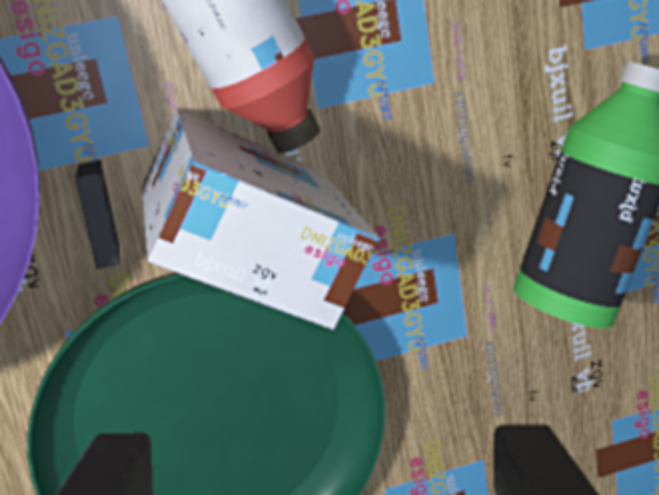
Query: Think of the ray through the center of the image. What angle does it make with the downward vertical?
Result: 24 degrees
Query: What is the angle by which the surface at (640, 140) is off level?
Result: 37 degrees
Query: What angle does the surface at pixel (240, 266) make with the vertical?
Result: 90 degrees
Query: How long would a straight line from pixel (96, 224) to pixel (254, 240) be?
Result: 129 mm
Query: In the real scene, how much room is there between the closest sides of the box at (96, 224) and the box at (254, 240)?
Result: 21 mm
